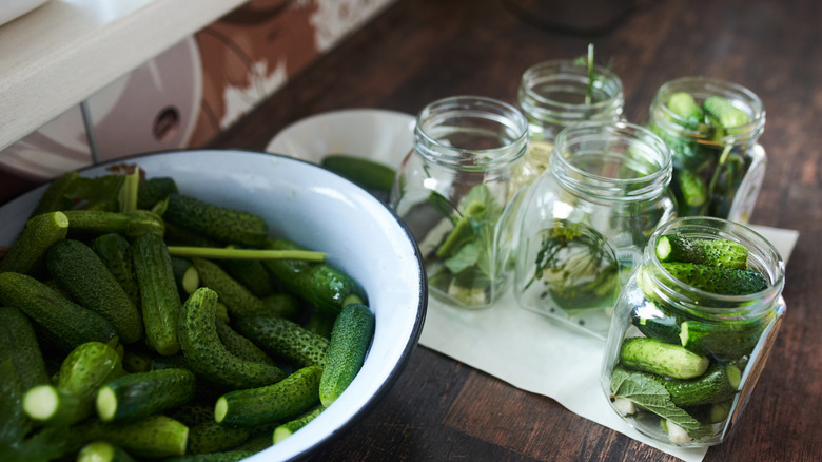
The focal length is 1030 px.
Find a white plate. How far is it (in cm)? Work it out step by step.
Location: (348, 135)
Edges: (271, 140), (413, 132)
Size in pixels = sqrt((413 - 271)^2 + (140 - 132)^2) = 142 px
Real size: about 14.0 cm
Depth = focal length * real size / size in pixels = 1030 * 14.0 / 142 = 101.5 cm
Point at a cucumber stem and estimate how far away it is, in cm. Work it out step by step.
Location: (243, 253)
Edges: (169, 251), (325, 256)
Size in pixels = sqrt((325 - 169)^2 + (256 - 251)^2) = 156 px
Real size: about 11.7 cm
Depth = focal length * real size / size in pixels = 1030 * 11.7 / 156 = 77.2 cm
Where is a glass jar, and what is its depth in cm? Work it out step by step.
Location: (692, 338)
Edges: (652, 437), (741, 226)
Size in pixels = sqrt((741 - 652)^2 + (437 - 226)^2) = 229 px
Real size: about 15.3 cm
Depth = focal length * real size / size in pixels = 1030 * 15.3 / 229 = 68.8 cm
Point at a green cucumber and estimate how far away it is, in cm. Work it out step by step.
Location: (157, 292)
Edges: (147, 233), (168, 354)
Size in pixels = sqrt((168 - 147)^2 + (354 - 233)^2) = 123 px
Real size: about 8.5 cm
Depth = focal length * real size / size in pixels = 1030 * 8.5 / 123 = 71.2 cm
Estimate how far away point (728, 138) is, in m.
0.821
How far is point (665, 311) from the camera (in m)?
0.687
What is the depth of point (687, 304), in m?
0.667
